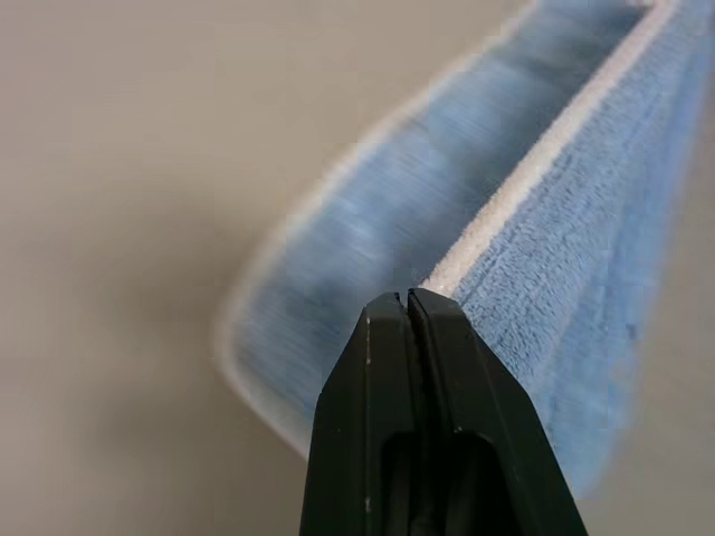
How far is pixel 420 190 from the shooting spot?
169 mm

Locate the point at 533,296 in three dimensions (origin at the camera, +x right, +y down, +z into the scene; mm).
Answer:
(50, 7, 123)

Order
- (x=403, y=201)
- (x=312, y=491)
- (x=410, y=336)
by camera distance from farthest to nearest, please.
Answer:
(x=403, y=201) → (x=410, y=336) → (x=312, y=491)

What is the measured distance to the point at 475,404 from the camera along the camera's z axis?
6.1 cm

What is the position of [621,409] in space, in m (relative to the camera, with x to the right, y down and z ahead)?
(0.090, 0.048, 0.148)

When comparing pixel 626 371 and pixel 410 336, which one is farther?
pixel 626 371

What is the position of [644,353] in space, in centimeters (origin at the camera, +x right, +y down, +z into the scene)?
(10.7, 3.1, 16.2)

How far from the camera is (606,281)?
15.2 cm

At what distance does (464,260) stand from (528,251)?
2.4 centimetres

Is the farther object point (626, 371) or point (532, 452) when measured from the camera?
point (626, 371)

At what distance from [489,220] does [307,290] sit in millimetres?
61

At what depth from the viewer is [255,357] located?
0.437 ft

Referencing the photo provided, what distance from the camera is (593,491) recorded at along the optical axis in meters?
0.14

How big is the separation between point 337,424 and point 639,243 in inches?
6.28

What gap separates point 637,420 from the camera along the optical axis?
14.9 cm

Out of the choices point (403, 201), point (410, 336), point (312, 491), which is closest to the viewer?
point (312, 491)

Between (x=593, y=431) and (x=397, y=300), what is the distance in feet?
0.32

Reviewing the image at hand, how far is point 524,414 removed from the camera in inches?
2.47

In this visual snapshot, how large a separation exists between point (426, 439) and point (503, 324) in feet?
0.20

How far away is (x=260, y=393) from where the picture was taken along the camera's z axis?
0.416 ft

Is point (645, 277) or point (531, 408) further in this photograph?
point (645, 277)

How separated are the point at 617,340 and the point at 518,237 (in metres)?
0.07

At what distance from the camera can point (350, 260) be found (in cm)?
14.9
